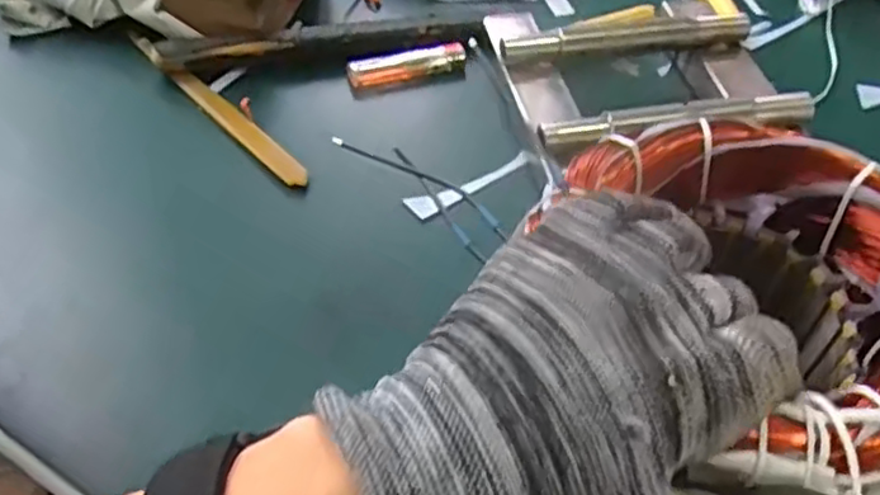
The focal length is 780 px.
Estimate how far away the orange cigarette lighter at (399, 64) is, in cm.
56.7
